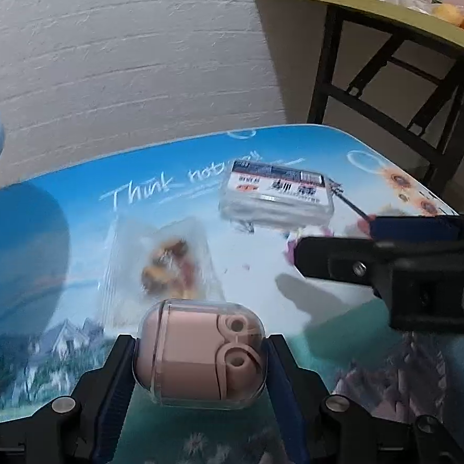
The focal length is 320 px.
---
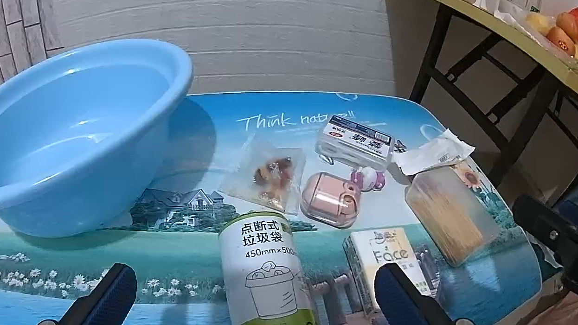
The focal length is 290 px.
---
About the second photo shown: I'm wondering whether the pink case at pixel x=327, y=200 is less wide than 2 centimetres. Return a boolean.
false
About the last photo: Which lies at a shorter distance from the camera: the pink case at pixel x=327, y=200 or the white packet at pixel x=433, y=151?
The pink case.
